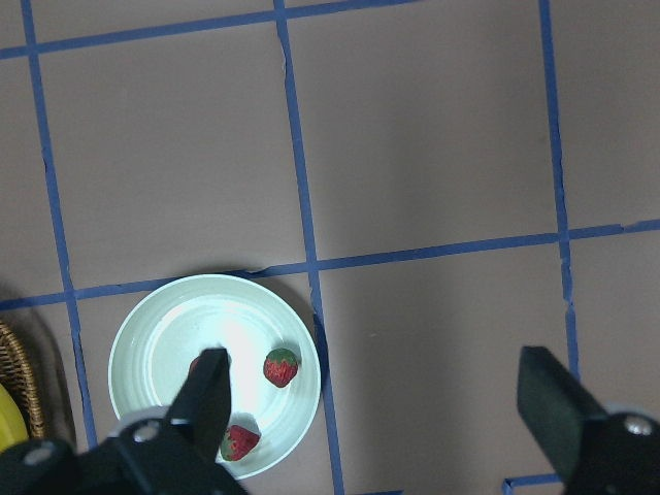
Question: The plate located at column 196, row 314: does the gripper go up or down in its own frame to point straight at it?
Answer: down

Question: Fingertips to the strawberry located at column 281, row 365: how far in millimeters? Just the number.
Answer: 293

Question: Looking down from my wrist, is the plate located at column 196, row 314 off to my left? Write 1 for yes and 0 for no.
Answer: 1

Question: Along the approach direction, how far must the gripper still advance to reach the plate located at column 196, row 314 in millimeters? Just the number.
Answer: 284

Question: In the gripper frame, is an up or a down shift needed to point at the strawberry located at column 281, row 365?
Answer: down

